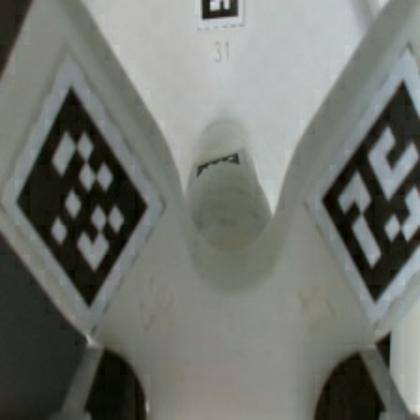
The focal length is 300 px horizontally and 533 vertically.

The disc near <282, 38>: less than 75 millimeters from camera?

No

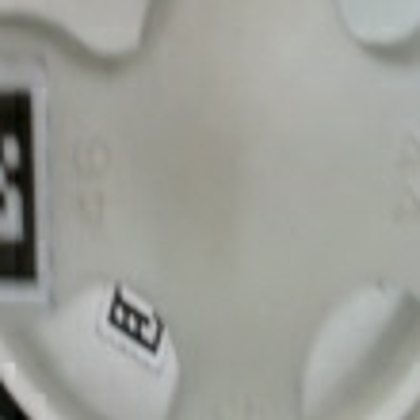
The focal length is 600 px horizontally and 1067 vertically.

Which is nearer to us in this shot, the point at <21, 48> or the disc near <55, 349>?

The point at <21, 48>

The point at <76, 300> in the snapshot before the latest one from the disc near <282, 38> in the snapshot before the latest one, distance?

~137 millimeters

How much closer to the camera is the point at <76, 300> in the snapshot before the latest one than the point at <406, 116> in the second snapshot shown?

32 millimeters

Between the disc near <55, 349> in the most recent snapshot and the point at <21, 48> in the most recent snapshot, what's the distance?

~133 millimeters

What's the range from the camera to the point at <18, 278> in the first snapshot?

~199 millimeters

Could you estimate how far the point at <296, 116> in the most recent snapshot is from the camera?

~97 millimeters

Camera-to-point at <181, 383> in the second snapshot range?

~105 millimeters

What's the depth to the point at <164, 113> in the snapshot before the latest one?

~173 millimeters

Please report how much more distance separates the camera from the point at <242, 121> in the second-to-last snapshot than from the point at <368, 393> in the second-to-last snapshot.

~107 millimeters

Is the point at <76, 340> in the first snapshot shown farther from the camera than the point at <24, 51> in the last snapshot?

Yes

